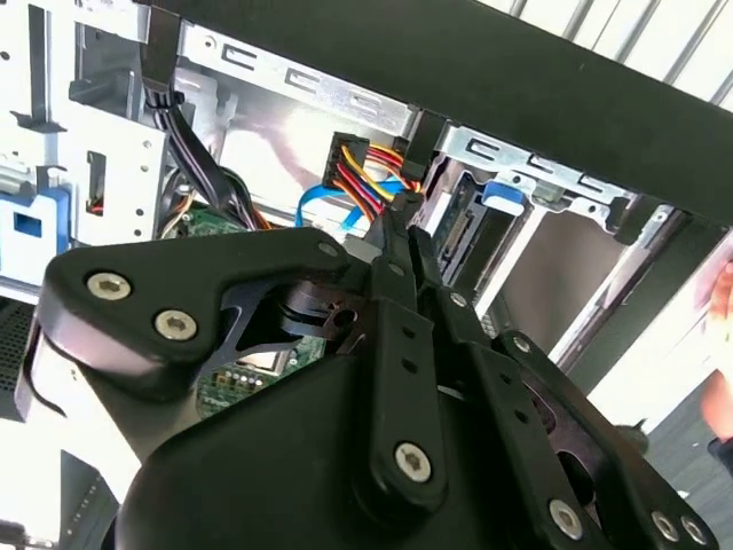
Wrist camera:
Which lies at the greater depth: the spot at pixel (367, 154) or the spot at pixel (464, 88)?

the spot at pixel (367, 154)

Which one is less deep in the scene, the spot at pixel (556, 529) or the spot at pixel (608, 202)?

the spot at pixel (556, 529)

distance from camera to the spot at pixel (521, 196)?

~7.3 inches

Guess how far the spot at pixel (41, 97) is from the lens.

~6.6 inches

